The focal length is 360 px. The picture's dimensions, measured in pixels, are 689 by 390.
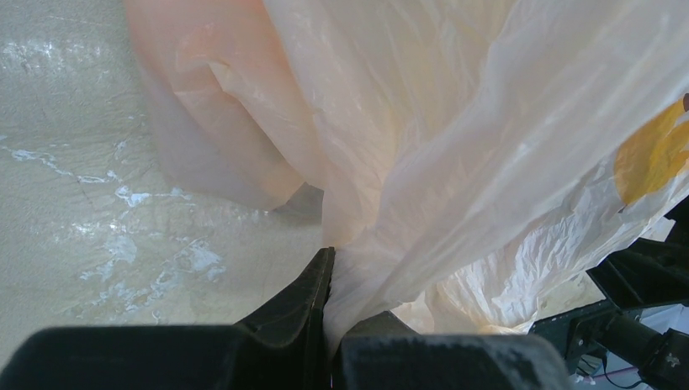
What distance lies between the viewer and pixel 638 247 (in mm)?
227

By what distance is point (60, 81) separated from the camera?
191mm

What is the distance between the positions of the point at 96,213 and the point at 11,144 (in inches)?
2.03

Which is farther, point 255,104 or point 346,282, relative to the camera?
point 255,104

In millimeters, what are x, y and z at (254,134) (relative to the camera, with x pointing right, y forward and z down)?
(-60, 242, -40)

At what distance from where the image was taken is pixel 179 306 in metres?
0.256

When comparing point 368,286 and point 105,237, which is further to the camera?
point 105,237

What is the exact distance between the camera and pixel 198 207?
0.793ft

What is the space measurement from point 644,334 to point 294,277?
54.5 cm

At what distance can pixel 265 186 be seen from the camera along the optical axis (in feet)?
0.844

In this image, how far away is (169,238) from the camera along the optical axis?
23.9cm

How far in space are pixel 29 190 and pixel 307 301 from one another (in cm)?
19.8

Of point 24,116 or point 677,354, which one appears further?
point 677,354

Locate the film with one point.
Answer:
[463,136]

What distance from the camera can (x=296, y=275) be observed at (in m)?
0.290

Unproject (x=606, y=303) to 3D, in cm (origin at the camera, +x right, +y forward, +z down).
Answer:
(41.2, 55.0, 17.2)

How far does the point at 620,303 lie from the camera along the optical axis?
25.4cm
